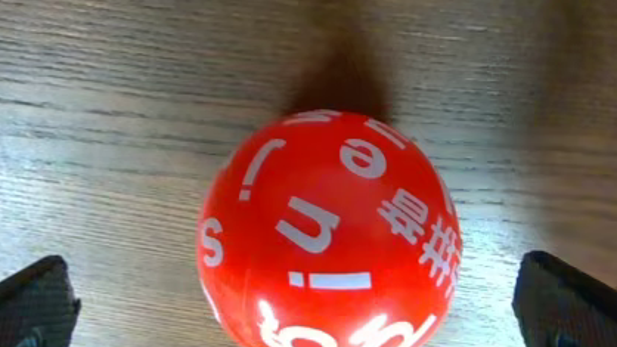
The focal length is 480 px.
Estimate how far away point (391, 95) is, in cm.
14.2
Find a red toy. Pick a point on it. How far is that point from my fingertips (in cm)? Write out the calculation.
Where the fingertips would meet: at (295, 280), depth ≈ 9.5 cm
Red toy: at (329, 248), depth ≈ 9.4 cm
Ahead = object depth - fingertip depth = 9.4 - 9.5 = -0.1 cm
Right of the fingertips ≈ 0.7 cm
Down from the fingertips ≈ -0.7 cm
Straight-line distance = sqrt(ahead^2 + right^2 + down^2) = sqrt((-0.1)^2 + 0.7^2 + (-0.7)^2) = 1.0 cm
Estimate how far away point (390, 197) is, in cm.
9.9
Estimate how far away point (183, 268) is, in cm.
17.6
